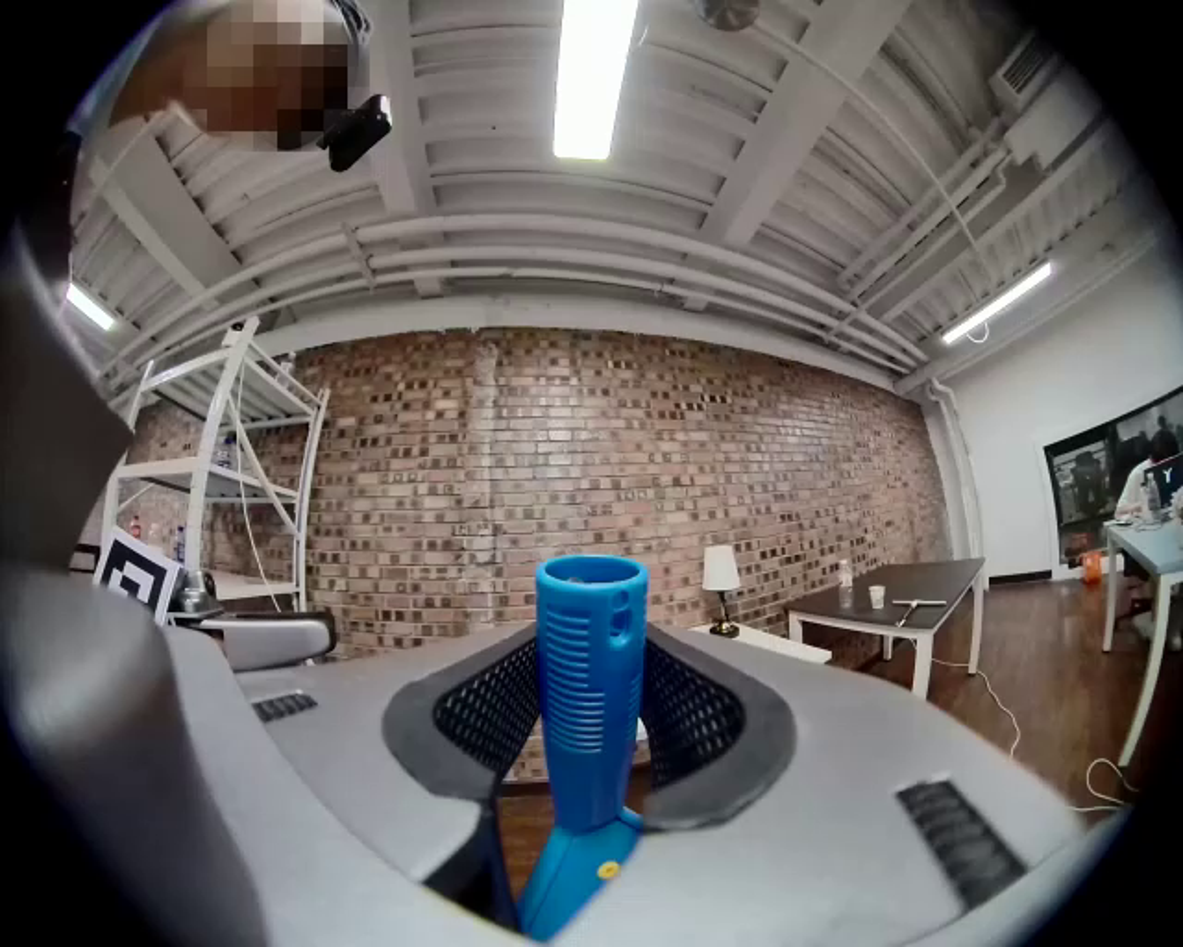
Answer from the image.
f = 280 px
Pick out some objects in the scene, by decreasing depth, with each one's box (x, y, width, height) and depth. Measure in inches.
- white table lamp: [702, 544, 39, 94]; 40.8 in
- white side table: [689, 625, 143, 39]; 37.2 in

